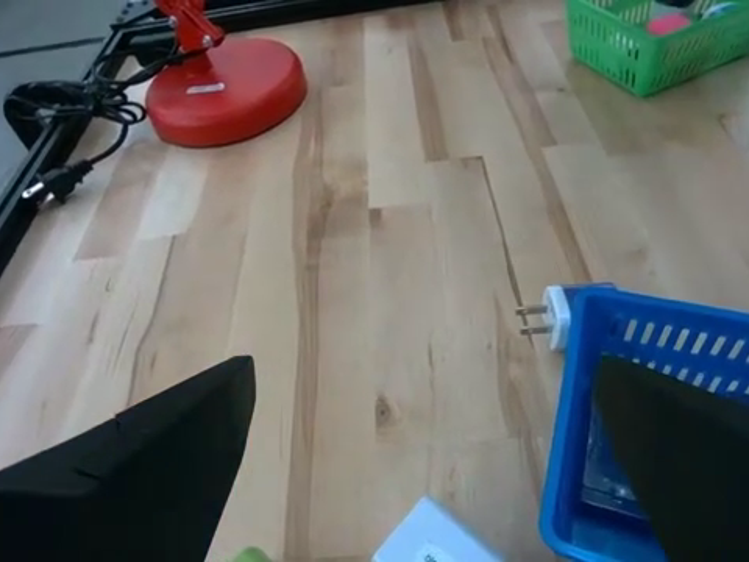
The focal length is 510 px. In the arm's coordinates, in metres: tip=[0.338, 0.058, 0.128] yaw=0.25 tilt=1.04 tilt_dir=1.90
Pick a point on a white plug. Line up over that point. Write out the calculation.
White plug: at (551, 317)
Going straight down, the gripper lands at: (450, 523)
Gap right in the picture: about 0.060 m
Gap up in the picture: about 0.099 m
Picture right, in the arm's axes = (cos(yaw), sin(yaw)) = (cos(0.25), sin(0.25)) = (0.969, 0.247)
Picture up, in the arm's axes = (-sin(yaw), cos(yaw)) = (-0.247, 0.969)
Move = gap right * picture right + gap up * picture up = 0.060 * (0.969, 0.247) + 0.099 * (-0.247, 0.969) = (0.034, 0.111) m
Goal = tip + move = (0.338, 0.058) + (0.034, 0.111) = (0.372, 0.169) m
Length of the move = sqrt(0.034^2 + 0.111^2) = 0.116 m
Already lined up (within 0.02 m)? 0.116 >= 0.02, so no
